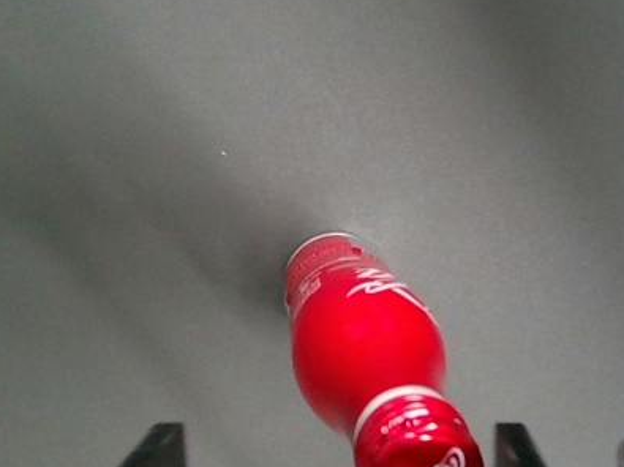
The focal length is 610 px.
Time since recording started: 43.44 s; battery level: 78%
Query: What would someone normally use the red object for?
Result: Holding a drink
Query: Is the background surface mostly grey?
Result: Yes, the surface is mostly grey.
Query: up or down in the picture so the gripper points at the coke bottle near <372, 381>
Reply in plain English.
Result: I'd say up.
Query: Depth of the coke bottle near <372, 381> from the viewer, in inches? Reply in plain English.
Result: I'd say 6.1 inches.
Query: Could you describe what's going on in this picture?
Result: A red bottle with white lettering and a red cap is seen from above against a plain grey surface. Soft shadows fall across the surface, and dark gripper tips show at the bottom edge.
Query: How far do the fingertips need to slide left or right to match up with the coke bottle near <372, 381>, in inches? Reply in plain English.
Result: Approximately 0.4 inches to the right.
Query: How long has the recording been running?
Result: 43.44 s
